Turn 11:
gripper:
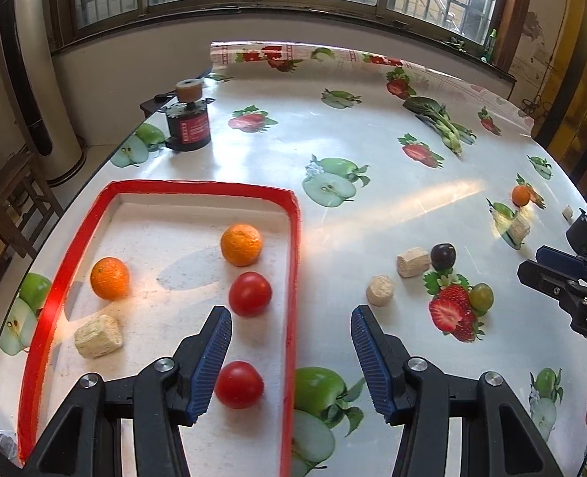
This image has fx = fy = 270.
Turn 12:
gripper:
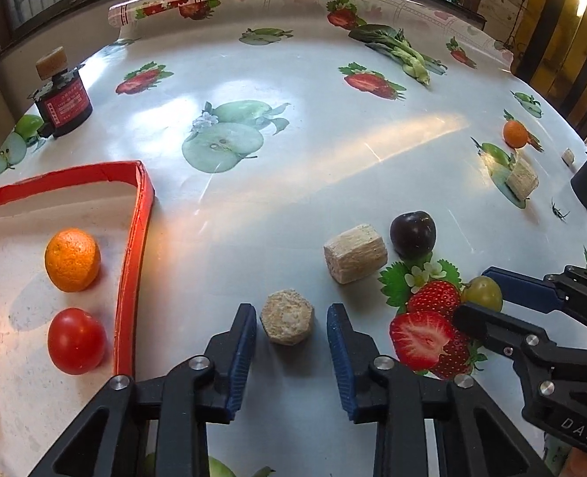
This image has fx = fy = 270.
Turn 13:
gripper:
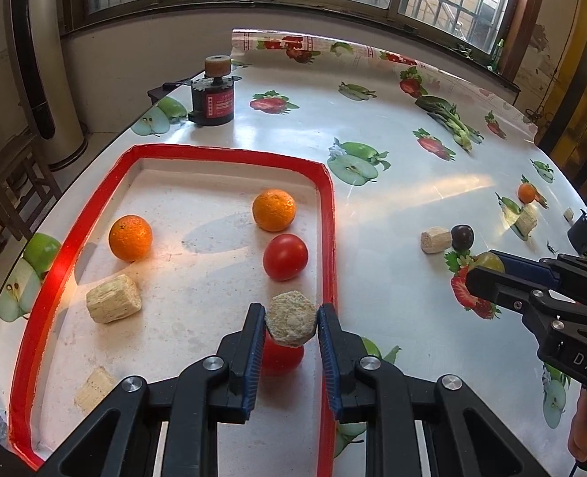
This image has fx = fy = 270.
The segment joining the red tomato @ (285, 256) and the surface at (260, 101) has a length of 31.3 cm.
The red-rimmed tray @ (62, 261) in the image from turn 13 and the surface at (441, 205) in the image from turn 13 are 38.2 cm apart.
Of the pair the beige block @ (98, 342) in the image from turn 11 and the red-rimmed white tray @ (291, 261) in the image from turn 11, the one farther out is the red-rimmed white tray.
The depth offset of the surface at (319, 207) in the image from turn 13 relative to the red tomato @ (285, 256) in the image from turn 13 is 6.4 cm.
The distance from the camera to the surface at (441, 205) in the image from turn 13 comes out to 28.9 cm.
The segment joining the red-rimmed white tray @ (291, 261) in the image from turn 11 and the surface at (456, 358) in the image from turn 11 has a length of 17.0 cm.
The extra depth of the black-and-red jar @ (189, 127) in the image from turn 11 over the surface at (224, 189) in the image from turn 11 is 5.1 cm.
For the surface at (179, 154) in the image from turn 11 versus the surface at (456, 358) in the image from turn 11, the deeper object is the surface at (179, 154) in the image from turn 11.
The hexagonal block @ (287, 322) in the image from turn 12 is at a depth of 11.0 cm.
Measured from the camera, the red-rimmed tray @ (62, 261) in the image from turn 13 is 15.1 cm away.
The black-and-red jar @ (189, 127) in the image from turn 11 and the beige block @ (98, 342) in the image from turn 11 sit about 26.5 cm from each other.
